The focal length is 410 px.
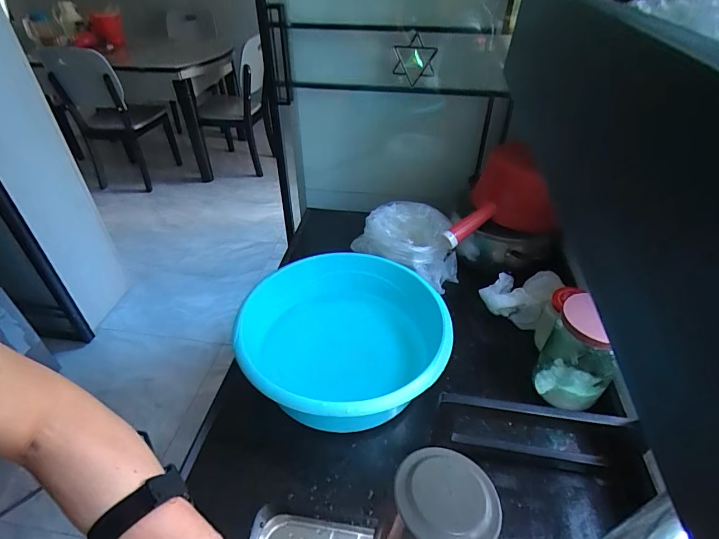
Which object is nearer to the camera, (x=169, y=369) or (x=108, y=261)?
(x=169, y=369)

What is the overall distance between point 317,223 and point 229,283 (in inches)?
42.48

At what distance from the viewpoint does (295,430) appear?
1.925 ft

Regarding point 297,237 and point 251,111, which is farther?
point 251,111

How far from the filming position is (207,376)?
61.63 inches

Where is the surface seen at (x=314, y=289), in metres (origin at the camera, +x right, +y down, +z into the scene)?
(-0.082, 0.037, 0.739)

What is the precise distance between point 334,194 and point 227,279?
3.531 ft

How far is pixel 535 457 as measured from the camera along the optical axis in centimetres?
53.9

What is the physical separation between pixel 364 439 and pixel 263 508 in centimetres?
15.5

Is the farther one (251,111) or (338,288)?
(251,111)

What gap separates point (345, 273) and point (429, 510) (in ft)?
1.733

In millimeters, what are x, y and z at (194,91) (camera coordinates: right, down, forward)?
(-986, -1066, 2422)

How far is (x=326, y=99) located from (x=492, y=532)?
0.920m

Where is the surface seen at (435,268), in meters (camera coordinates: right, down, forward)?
(0.155, -0.003, 0.828)

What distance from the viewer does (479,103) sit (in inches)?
37.02

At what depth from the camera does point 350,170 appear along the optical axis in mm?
1179

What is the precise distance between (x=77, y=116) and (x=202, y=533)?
2.717 metres

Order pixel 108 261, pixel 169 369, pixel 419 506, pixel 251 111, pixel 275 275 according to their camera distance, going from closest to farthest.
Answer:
pixel 419 506
pixel 275 275
pixel 169 369
pixel 108 261
pixel 251 111

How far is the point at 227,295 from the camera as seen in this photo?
191.2 centimetres

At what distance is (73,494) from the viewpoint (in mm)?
308

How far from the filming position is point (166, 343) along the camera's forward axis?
172.0cm

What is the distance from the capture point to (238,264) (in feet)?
6.832

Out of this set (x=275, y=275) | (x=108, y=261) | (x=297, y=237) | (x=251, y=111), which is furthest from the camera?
(x=251, y=111)
